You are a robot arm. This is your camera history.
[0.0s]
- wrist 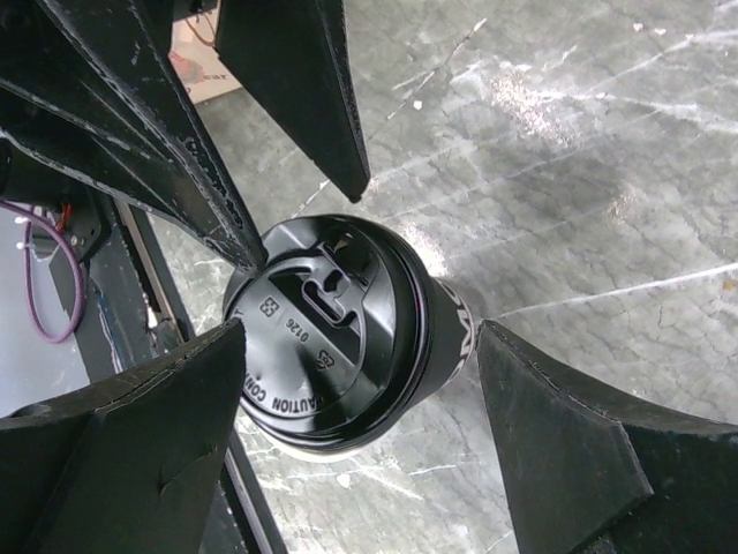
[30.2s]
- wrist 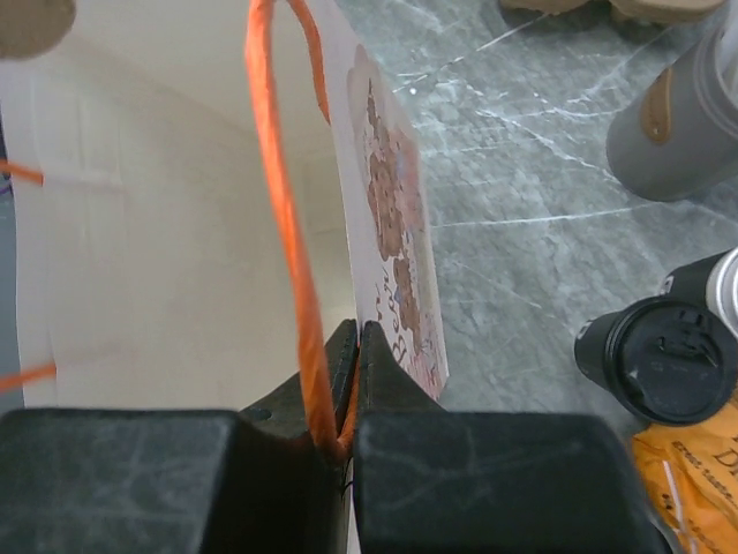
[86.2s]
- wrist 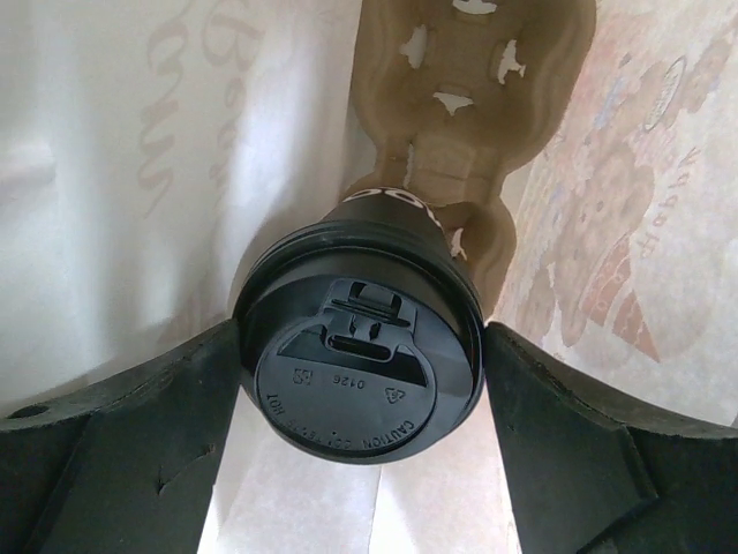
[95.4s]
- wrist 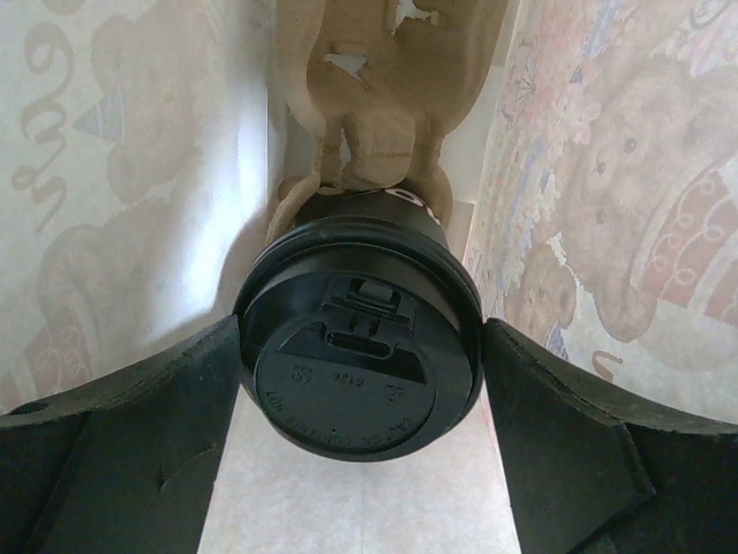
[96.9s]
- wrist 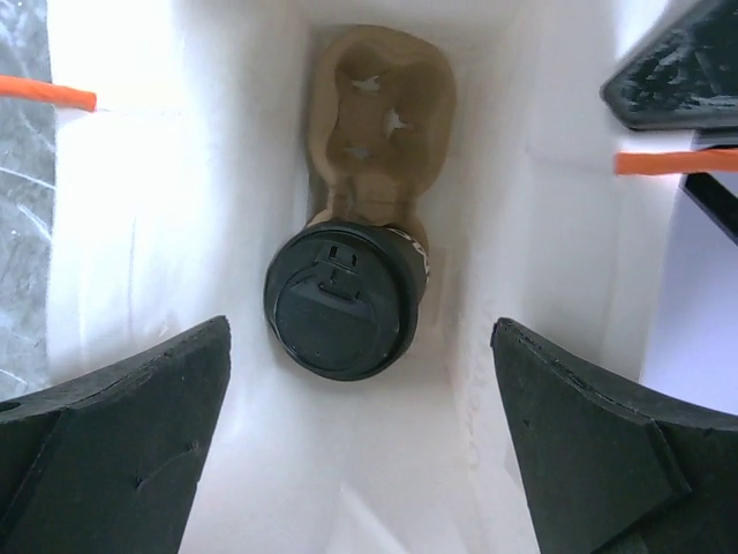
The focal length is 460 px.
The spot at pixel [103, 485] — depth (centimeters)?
8.1
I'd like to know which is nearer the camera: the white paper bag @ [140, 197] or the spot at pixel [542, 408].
spot at pixel [542, 408]
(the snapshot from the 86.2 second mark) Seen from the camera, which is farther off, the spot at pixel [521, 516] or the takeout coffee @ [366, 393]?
takeout coffee @ [366, 393]
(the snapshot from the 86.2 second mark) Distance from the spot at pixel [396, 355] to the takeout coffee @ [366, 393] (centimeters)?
1.7
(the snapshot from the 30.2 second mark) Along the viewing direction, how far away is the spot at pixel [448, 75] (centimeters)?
45.3
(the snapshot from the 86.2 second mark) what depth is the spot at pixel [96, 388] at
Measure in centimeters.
8.9
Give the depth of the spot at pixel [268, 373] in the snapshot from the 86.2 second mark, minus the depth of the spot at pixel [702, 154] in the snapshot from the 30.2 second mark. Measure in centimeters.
-19.3
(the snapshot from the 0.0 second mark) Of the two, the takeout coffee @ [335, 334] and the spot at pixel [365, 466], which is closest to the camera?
takeout coffee @ [335, 334]
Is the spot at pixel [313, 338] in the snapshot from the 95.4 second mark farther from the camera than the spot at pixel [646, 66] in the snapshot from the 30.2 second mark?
nope
